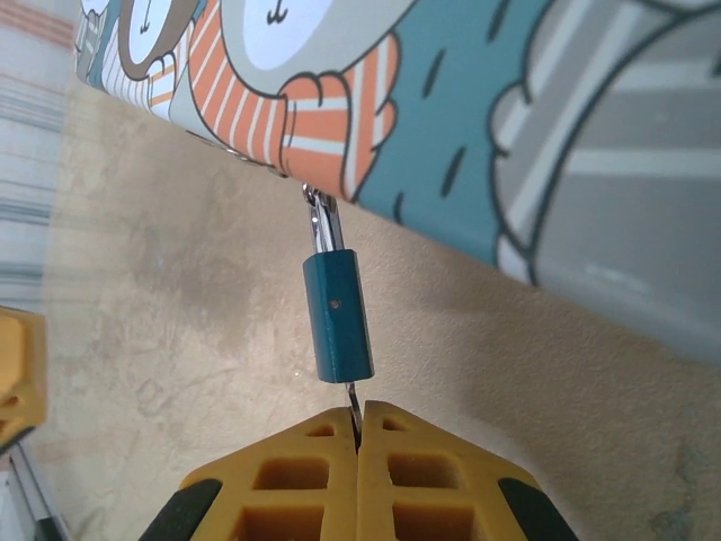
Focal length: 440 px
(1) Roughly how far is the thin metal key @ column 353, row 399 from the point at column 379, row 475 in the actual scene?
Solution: About 26 mm
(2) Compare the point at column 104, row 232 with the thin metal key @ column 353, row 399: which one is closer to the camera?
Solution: The thin metal key @ column 353, row 399
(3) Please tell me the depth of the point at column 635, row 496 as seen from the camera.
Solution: About 82 mm
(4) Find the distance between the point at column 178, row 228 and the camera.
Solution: About 241 mm
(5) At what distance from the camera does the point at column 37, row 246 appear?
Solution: About 539 mm
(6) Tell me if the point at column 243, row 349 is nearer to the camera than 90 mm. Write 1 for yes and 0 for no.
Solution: 0
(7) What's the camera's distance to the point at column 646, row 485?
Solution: About 81 mm
